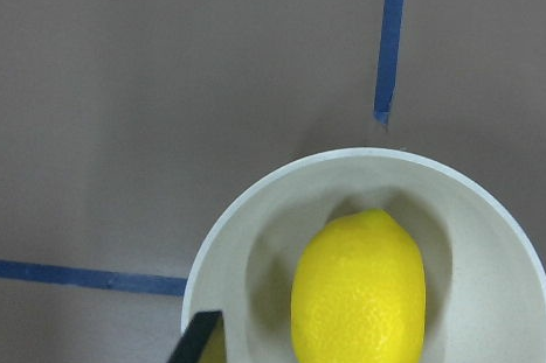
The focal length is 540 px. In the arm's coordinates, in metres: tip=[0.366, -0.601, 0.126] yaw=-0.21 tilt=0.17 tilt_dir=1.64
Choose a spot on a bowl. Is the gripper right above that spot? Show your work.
Bowl: at (490, 305)
Going straight down, the gripper lands at: (383, 268)
Gap right in the picture ≈ 0.050 m
Gap up in the picture ≈ -0.024 m
Picture right, in the arm's axes = (cos(yaw), sin(yaw)) = (cos(-0.21), sin(-0.21)) = (0.978, -0.208)
Picture up, in the arm's axes = (-sin(yaw), cos(yaw)) = (0.208, 0.978)
Move = gap right * picture right + gap up * picture up = 0.050 * (0.978, -0.208) + (-0.024) * (0.208, 0.978) = (0.044, -0.034) m
Target = tip + move = (0.366, -0.601) + (0.044, -0.034) = (0.410, -0.635) m
Distance to move = sqrt(0.044^2 + (-0.034)^2) = 0.056 m
Lined up (within 0.02 m)? 0.056 >= 0.02, so no
